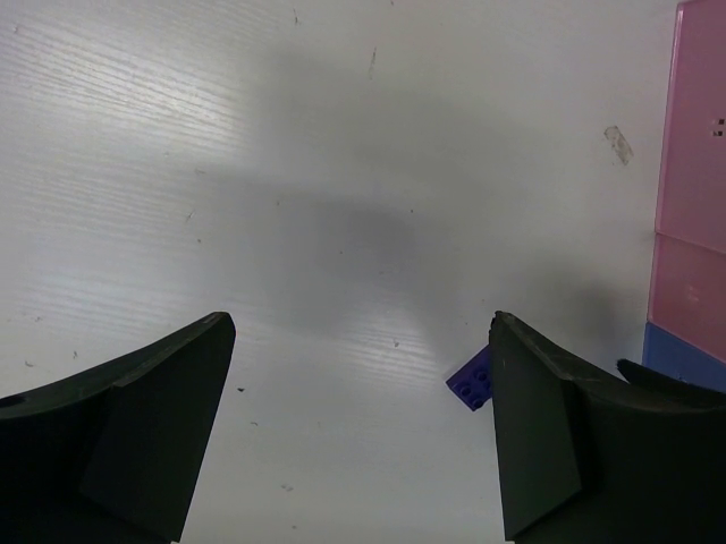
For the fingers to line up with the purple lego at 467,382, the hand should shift 8.2 centimetres to the right.
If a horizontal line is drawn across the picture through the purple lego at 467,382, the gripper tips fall above it.
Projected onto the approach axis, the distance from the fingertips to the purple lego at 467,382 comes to 6.4 centimetres.
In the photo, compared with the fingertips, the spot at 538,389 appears lower.
